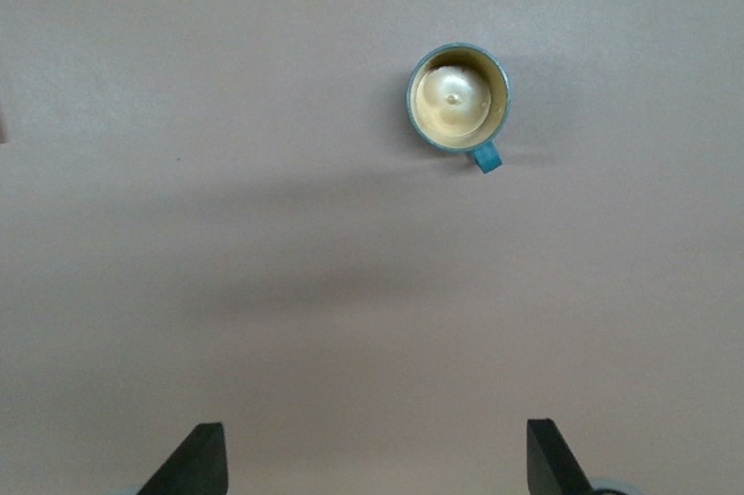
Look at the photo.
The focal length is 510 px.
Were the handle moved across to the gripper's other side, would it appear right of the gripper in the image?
no
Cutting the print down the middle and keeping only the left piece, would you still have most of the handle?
no
